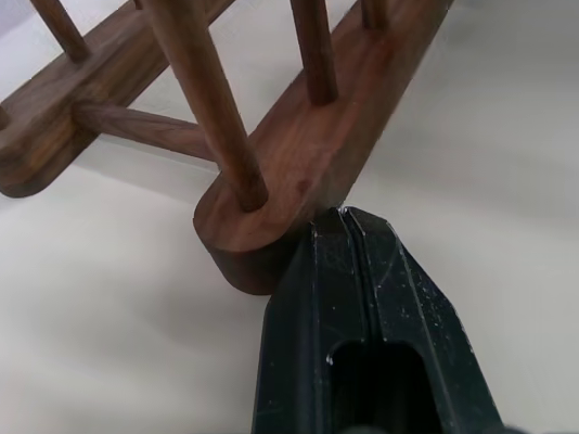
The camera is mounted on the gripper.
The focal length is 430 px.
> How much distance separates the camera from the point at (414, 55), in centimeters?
14.4 cm
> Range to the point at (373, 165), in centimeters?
13.0 cm
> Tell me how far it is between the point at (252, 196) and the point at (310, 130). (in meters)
0.027 m
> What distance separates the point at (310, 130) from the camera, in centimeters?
11.0 cm
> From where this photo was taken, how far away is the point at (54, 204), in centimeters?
14.9 cm
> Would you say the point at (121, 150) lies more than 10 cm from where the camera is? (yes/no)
Yes
